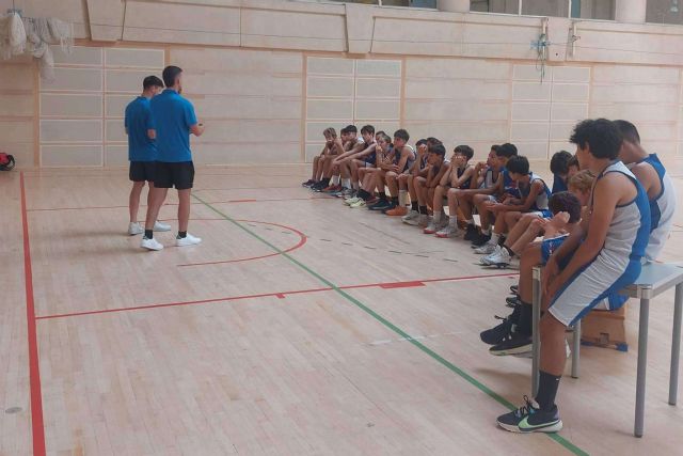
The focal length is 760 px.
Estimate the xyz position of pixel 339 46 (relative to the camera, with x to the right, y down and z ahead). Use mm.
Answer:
(-34, -3831, 16078)

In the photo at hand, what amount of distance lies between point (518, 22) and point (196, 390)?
15380 mm

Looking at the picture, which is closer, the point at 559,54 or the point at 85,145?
the point at 85,145

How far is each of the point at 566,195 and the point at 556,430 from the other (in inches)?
77.2

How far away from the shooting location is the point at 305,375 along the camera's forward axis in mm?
4113

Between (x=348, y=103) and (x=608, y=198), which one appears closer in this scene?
(x=608, y=198)

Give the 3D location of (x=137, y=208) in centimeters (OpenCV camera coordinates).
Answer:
(-214, -20, 796)

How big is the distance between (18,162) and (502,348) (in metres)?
12.1

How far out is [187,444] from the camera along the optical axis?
128 inches

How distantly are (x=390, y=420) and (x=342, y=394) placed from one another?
0.39m

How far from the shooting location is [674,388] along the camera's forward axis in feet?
12.3

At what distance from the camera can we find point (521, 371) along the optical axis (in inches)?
166

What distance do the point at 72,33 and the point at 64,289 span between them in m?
9.40

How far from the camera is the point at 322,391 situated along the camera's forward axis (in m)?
3.88

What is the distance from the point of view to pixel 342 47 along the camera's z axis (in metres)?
16.1

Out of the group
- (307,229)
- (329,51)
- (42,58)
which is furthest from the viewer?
(329,51)

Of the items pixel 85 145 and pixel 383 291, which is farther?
pixel 85 145

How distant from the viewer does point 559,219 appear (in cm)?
531

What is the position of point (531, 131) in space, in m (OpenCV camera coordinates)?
(4.55, -2.29, 18.17)

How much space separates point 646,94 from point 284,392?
1752 centimetres

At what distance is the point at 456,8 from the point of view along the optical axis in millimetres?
16922

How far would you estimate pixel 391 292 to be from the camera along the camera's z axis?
5883mm

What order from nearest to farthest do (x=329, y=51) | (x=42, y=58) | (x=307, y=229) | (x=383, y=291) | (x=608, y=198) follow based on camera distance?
(x=608, y=198), (x=383, y=291), (x=307, y=229), (x=42, y=58), (x=329, y=51)
